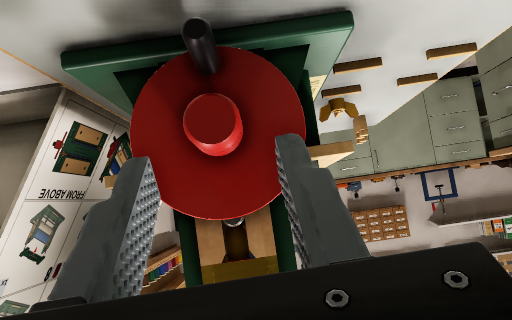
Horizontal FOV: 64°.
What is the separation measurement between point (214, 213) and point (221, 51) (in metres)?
0.084

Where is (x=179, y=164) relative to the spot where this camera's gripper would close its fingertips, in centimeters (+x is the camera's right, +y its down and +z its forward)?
(-2.3, -0.1, 4.3)

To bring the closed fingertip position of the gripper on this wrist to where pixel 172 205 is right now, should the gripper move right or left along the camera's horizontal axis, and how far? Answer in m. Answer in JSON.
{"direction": "left", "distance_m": 0.026}

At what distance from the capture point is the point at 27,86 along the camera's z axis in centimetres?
32.2

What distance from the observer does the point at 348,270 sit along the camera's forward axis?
0.248ft

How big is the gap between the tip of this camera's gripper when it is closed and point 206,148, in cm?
2.1

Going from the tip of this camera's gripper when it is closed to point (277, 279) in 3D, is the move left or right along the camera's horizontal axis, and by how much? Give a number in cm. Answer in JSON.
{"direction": "right", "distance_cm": 2.0}

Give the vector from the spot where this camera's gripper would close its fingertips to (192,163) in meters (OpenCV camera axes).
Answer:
(-0.016, -0.001, 0.043)

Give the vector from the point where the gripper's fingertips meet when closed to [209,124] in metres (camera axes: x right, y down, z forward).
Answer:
(-0.005, -0.019, 0.017)

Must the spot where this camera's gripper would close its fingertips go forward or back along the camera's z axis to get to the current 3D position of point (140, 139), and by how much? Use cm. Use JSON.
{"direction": "forward", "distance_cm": 4.5}

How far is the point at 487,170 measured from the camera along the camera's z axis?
13.788ft

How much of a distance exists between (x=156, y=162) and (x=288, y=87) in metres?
0.077

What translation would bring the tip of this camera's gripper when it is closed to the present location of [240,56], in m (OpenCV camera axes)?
(0.008, -0.057, 0.049)

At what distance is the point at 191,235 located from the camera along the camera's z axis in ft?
0.759

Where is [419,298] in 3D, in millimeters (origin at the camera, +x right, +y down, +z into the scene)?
(27, 23, 68)

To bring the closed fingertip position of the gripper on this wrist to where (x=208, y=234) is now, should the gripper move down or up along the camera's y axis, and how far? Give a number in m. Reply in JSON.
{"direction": "down", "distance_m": 0.038}

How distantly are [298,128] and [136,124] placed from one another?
0.083m

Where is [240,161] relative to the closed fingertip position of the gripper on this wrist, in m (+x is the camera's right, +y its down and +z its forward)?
(0.008, -0.002, 0.043)

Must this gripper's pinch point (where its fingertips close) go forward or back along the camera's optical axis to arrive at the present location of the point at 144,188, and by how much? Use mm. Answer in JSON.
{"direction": "back", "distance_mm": 19}

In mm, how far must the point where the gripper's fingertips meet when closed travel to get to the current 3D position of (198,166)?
45
